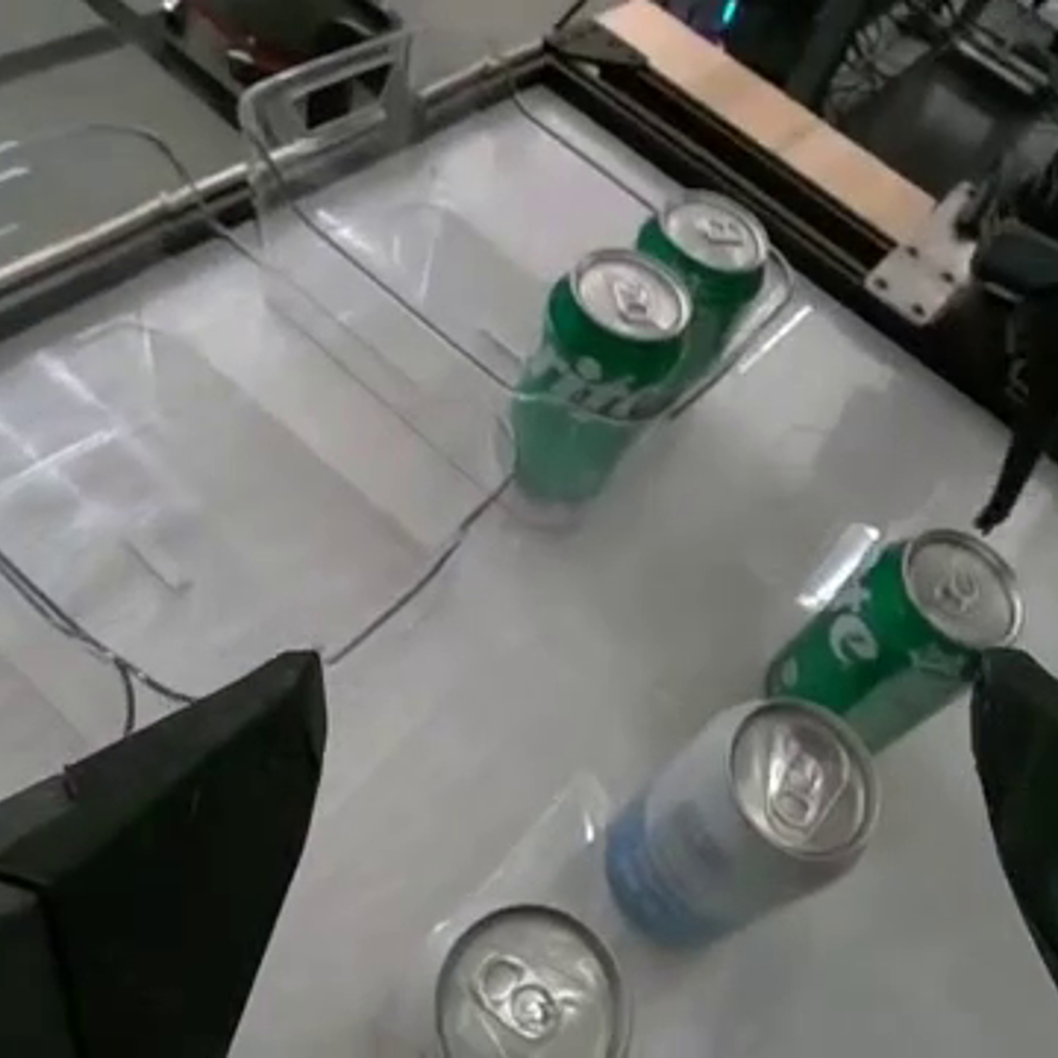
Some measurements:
the silver-topped can at pixel (745, 827) aperture needed:
0.061 metres.
the green can at pixel (874, 662) or the silver-topped can at pixel (745, 827) farther away:
The green can.
